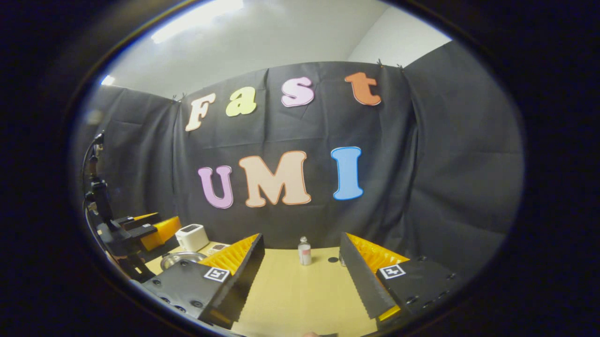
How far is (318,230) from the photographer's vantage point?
821 millimetres

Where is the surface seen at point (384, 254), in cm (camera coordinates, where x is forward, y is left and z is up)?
(8.9, -6.7, -7.4)

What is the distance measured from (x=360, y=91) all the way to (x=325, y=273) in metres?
1.161

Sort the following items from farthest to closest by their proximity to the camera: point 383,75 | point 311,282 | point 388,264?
point 383,75 > point 311,282 > point 388,264

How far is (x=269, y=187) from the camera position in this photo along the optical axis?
0.814 metres

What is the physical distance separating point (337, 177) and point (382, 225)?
0.469 metres

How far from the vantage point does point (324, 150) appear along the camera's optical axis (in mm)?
802

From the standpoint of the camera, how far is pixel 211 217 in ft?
2.762

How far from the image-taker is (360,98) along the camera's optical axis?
2.522 feet

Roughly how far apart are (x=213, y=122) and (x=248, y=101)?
27.8cm

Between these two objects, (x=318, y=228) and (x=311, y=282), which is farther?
(x=318, y=228)

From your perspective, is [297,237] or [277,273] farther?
[297,237]

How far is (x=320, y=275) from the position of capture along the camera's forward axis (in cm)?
53.9

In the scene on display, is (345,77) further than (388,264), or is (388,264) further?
(345,77)

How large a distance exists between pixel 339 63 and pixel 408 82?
0.530 meters

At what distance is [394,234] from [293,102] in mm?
1139

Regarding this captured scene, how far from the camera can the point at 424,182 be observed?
0.628 metres

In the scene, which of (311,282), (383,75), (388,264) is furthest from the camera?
(383,75)

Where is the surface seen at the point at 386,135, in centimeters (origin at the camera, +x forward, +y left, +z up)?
(76.0, -50.8, 24.9)

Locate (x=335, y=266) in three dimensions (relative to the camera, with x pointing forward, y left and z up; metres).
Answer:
(0.601, -0.175, -0.529)

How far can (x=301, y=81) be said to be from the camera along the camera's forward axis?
2.596ft

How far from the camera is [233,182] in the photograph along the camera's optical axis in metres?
0.817

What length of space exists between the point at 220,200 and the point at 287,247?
52.7 centimetres
